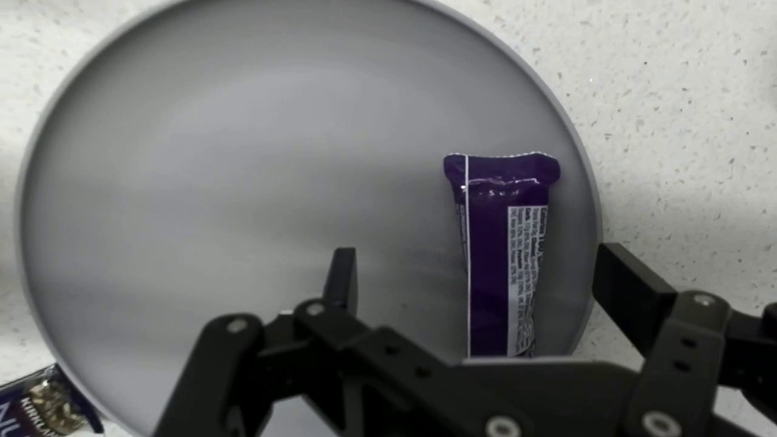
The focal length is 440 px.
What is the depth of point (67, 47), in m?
0.180
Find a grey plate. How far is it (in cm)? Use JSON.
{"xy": [246, 134], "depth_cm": 19.3}
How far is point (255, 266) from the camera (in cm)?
21.6
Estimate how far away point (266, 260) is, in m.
0.215
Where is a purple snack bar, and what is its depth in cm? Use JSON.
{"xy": [500, 184], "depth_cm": 19.1}
